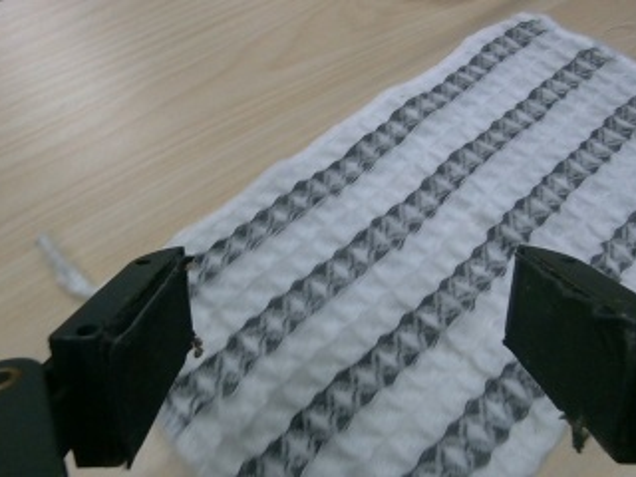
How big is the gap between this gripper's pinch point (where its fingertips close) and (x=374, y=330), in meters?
0.049

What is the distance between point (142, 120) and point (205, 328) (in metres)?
0.110

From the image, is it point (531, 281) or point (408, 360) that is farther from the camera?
point (408, 360)

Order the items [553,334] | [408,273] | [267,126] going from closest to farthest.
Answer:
[553,334] → [408,273] → [267,126]

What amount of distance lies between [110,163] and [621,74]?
0.838ft

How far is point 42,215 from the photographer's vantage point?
0.581 feet

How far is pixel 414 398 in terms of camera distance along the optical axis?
0.468 ft

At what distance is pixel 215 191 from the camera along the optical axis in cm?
18.4

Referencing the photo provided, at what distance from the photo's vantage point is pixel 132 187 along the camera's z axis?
0.184 metres

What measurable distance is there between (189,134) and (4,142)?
8.5 cm

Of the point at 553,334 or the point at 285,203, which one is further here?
the point at 285,203

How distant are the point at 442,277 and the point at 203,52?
6.65 inches

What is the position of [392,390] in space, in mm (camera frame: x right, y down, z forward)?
(25, 51, 144)

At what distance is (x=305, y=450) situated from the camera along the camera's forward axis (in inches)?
5.31

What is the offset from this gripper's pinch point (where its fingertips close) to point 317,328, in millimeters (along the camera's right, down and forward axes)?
(-9, 25, 41)

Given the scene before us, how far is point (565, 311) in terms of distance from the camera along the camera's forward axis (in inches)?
3.07

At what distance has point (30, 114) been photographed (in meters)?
0.205

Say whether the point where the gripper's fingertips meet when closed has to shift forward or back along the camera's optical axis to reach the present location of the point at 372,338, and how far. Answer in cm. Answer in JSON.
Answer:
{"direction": "forward", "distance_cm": 3.9}

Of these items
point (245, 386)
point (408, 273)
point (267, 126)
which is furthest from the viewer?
point (267, 126)

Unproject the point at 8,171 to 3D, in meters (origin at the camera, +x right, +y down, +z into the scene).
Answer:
(-0.136, -0.029, 0.188)

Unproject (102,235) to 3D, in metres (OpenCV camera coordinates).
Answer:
(-0.087, -0.001, 0.173)

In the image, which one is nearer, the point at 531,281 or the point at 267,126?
the point at 531,281

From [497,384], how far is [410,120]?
0.122m

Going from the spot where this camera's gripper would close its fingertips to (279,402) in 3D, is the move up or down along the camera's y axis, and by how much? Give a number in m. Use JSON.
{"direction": "down", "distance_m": 0.046}

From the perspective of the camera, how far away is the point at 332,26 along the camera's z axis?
23.9 centimetres

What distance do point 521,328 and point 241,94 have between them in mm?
171

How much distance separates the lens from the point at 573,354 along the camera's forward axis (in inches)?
2.99
